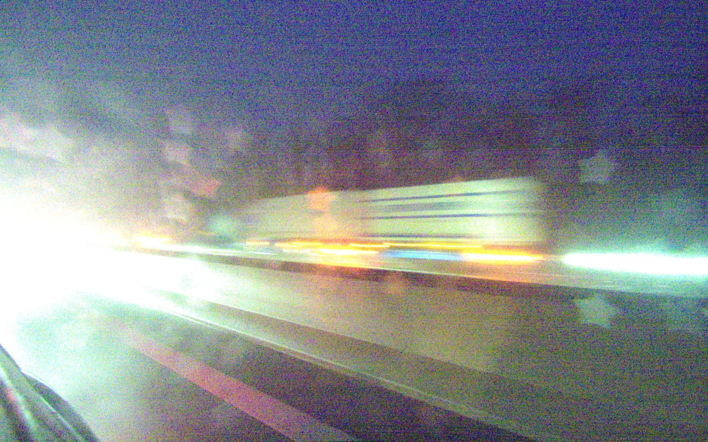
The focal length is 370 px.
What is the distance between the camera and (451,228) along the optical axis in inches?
651

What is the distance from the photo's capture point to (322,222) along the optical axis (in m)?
21.9

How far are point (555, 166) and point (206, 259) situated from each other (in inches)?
506

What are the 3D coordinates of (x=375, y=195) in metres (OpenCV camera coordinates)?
(1.47, -1.27, 20.09)

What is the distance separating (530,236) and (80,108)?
15688 millimetres

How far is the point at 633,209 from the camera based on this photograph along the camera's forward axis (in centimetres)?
3618

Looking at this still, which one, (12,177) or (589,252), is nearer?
(12,177)

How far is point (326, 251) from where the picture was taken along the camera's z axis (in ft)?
71.3

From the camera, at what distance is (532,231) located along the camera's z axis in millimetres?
14357

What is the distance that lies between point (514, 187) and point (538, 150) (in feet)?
142

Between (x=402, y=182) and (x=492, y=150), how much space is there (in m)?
4.54

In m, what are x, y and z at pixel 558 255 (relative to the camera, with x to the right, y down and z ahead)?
(8.09, 1.35, 14.19)

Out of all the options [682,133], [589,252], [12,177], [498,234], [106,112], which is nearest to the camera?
[106,112]

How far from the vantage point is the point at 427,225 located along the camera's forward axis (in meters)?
17.3

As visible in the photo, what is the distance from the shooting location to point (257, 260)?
26.3ft

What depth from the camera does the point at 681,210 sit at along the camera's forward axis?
34578mm

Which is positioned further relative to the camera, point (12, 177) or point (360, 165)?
point (360, 165)

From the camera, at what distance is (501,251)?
1516 cm

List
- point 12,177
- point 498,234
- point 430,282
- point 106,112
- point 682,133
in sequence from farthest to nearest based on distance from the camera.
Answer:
point 682,133, point 430,282, point 498,234, point 12,177, point 106,112

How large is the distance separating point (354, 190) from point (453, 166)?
591 centimetres

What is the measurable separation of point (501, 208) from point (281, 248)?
14.3 m

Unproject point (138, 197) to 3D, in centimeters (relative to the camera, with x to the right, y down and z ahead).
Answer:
(-123, -13, 215)
